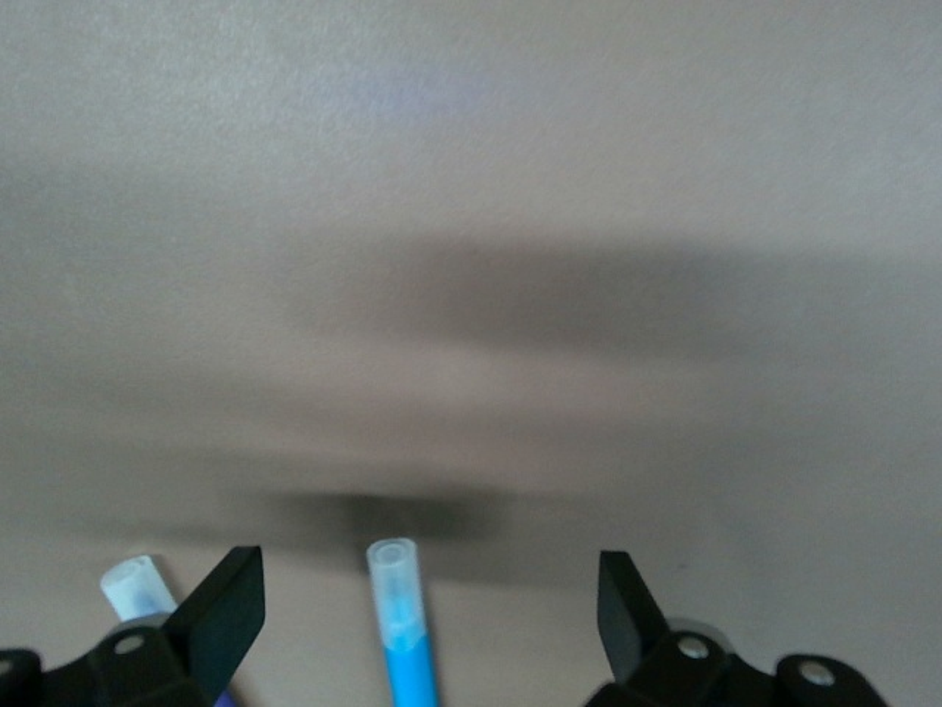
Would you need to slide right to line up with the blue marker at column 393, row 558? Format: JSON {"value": false}
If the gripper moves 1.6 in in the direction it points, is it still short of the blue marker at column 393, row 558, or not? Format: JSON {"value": false}
